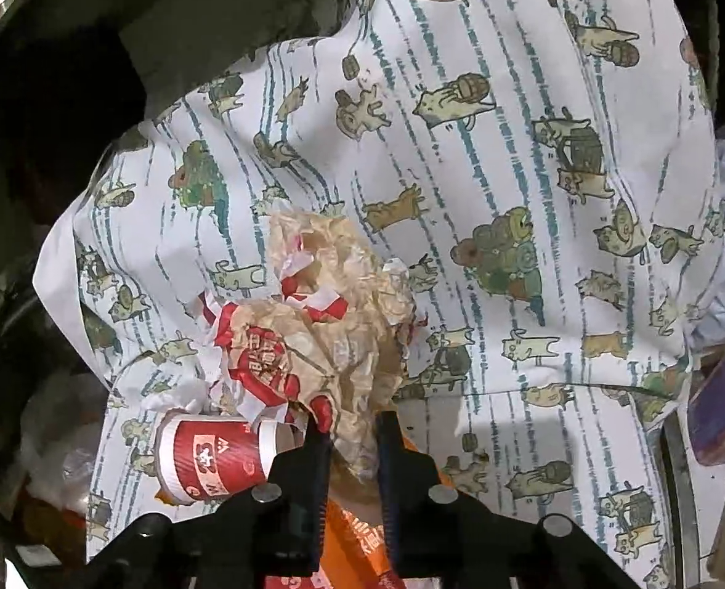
Point to the crumpled brown paper wrap, then give the depth in centimetres. [338, 306], 11.8 cm
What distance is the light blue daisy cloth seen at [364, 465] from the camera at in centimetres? Not in frame
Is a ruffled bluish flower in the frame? No
